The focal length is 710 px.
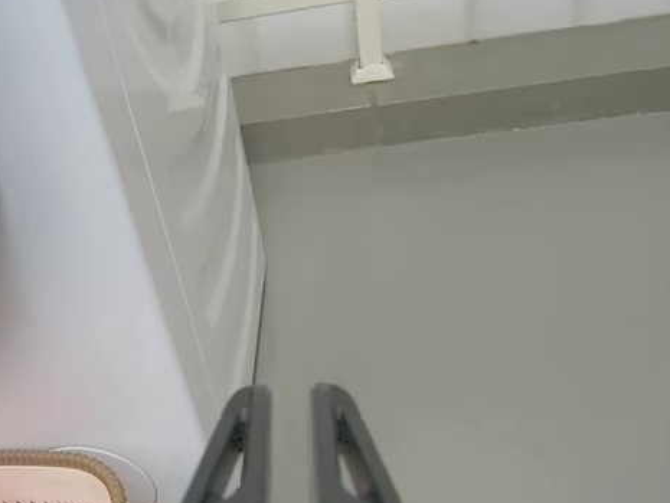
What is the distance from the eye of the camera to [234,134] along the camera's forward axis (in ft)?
2.787

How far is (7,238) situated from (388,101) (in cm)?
92.5

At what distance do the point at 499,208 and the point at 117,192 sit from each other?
2.454 ft

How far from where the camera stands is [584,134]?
1.255 meters

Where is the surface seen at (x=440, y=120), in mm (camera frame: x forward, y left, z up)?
(1284, -175, 220)

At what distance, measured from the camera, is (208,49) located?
29.12 inches

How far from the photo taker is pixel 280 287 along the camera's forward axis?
0.960m

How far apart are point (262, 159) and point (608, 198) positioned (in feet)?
1.906

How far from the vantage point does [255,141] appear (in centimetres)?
128.3

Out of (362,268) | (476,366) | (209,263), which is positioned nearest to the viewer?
(209,263)

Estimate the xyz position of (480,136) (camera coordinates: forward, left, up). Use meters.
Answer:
(1.306, -0.248, 0.195)

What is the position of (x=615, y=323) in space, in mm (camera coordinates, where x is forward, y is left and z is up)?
(821, -312, -83)

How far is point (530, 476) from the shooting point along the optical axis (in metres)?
0.645

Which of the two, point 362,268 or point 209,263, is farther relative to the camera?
point 362,268

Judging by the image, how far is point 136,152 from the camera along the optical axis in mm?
463

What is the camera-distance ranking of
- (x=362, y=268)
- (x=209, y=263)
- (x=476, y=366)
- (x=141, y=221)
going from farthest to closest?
1. (x=362, y=268)
2. (x=476, y=366)
3. (x=209, y=263)
4. (x=141, y=221)

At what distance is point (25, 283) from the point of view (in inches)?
17.98

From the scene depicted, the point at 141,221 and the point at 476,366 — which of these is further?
the point at 476,366

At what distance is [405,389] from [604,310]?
0.257m

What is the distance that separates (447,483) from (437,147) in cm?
75.5

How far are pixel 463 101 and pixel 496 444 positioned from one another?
0.736m

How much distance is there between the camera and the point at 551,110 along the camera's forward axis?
127.7 cm
